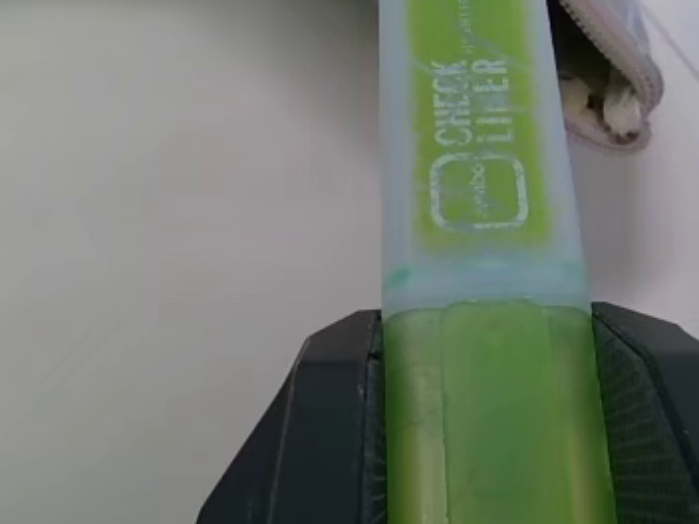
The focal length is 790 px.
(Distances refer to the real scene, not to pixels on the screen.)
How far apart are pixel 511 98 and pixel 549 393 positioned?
1.58 inches

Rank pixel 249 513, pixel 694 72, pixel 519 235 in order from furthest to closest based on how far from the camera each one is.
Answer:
pixel 694 72
pixel 519 235
pixel 249 513

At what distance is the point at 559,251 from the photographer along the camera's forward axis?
0.295 ft

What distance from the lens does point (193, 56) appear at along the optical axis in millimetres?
177

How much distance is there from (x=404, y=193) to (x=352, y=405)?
3.3cm

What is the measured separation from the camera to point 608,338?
0.081 metres

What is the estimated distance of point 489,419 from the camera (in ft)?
0.261

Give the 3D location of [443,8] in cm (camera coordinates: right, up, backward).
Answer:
(1.3, 3.5, -10.9)

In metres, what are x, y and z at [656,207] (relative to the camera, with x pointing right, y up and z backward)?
(0.085, 0.015, -0.211)

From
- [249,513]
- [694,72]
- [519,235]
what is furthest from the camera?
[694,72]

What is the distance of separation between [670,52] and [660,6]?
0.92 inches

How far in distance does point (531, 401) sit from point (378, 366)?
0.016m

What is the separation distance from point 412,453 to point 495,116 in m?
0.045

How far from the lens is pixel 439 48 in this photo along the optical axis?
0.346 feet

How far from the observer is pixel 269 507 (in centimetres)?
6.2

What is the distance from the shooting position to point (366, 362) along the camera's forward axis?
7.8 cm

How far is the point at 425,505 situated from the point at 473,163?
4.2cm

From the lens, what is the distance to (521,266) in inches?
3.48

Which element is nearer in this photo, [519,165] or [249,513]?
[249,513]

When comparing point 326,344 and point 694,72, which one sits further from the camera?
point 694,72

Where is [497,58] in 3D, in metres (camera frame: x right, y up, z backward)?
(0.020, 0.027, -0.104)

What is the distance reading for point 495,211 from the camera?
0.304ft

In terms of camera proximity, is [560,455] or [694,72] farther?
[694,72]
